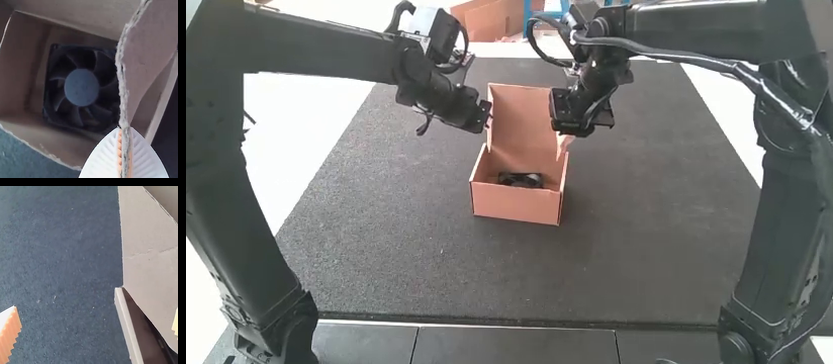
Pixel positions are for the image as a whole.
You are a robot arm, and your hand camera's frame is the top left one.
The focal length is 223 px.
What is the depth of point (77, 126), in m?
0.251
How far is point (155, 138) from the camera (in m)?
0.257
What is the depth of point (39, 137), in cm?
21.8
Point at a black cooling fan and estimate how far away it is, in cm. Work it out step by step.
Position in the image: (82, 91)
Endpoints: (79, 128), (87, 47)
Size in the image = √((87 − 79)² + (128 − 47)²) = 81 px
Physical size ≈ 9.2 cm
Depth = focal length × physical size / size in the image = 223 × 9.2 / 81 = 25.3 cm
